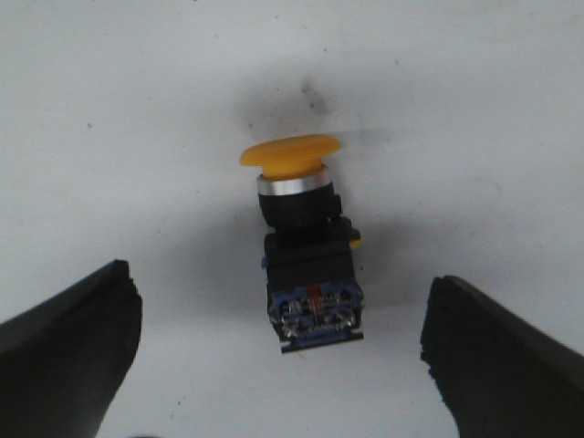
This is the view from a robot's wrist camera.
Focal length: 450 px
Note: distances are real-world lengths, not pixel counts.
[INFO] direct distance the point at (178, 114)–the point at (501, 101): 134 millimeters.
[INFO] camera range to the point at (501, 101): 188 millimeters.
[INFO] sensor-to-point at (489, 334) distance: 83 millimeters.
